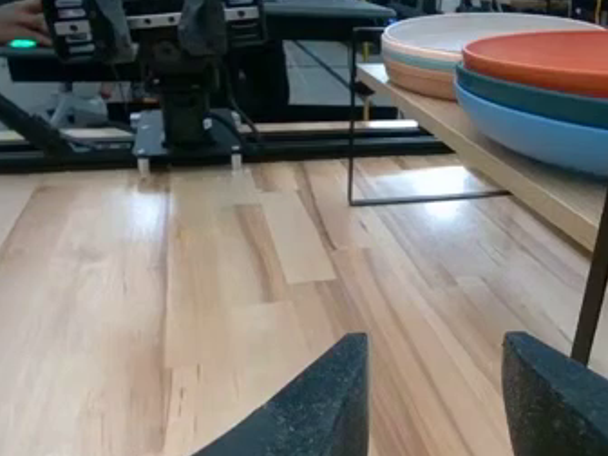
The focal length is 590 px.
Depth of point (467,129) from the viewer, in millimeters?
361 millimeters
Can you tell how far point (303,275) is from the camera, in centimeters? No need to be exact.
50 centimeters
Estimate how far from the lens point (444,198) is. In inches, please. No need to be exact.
26 inches
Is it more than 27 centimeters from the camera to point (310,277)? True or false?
true
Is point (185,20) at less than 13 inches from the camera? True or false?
false
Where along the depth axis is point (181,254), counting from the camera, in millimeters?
537 millimeters
